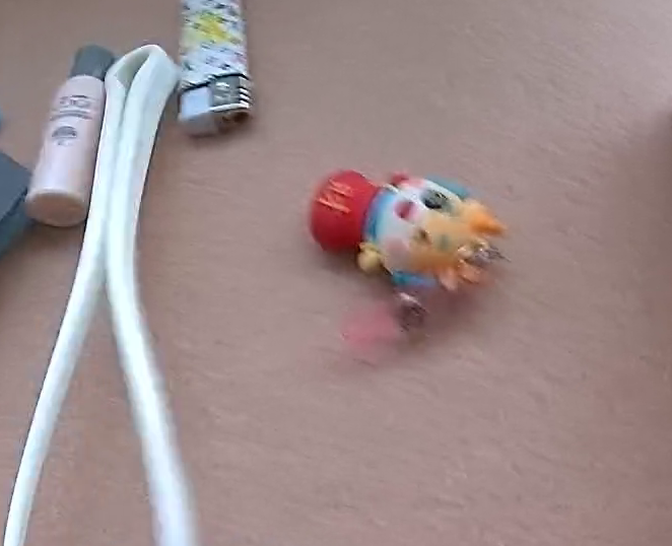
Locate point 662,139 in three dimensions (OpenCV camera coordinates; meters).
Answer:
(0.106, -0.048, 0.183)

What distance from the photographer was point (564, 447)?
14.2 centimetres

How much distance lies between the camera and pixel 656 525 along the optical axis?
130 millimetres

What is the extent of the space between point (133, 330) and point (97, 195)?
4.6cm

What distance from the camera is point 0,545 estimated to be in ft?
0.464

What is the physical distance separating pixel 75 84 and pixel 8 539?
0.484ft

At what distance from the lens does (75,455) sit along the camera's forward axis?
0.152 metres

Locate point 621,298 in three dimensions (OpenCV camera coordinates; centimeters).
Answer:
(7.8, 0.3, 15.9)

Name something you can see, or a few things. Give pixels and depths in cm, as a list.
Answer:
- pale pink bottle (68, 142): 18.2 cm
- patterned lighter (216, 51): 20.3 cm
- pink felt table cover (433, 425): 14.8 cm
- red hat (341, 212): 16.3 cm

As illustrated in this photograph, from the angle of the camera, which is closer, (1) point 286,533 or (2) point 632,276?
(1) point 286,533

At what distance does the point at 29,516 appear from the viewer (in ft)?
0.474

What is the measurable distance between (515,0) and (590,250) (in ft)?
0.360

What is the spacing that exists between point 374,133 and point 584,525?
125 mm

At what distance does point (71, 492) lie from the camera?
0.147m

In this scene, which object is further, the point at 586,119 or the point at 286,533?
the point at 586,119

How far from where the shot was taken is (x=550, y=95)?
0.194 meters

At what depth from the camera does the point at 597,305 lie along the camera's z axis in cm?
15.8

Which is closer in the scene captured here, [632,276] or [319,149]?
[632,276]
